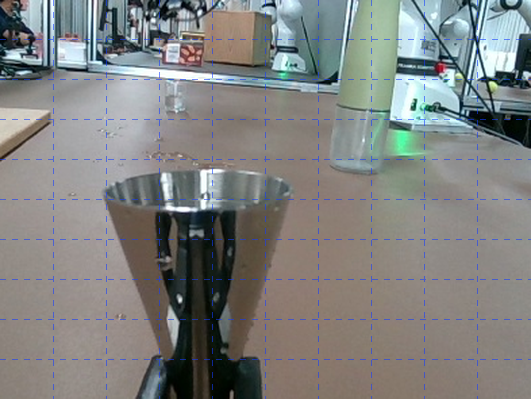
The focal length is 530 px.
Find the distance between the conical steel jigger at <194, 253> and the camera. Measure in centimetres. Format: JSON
{"answer_cm": 10.9}

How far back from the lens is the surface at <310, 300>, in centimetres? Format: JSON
{"answer_cm": 33.6}

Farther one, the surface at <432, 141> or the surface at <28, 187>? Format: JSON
{"answer": "surface at <432, 141>"}

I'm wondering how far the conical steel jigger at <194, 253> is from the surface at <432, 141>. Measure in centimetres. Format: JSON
{"answer_cm": 98.2}

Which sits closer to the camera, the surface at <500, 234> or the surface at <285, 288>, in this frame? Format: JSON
{"answer": "surface at <285, 288>"}

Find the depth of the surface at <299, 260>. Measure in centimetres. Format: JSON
{"answer_cm": 39.8}

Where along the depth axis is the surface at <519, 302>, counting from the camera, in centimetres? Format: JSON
{"answer_cm": 36.6}

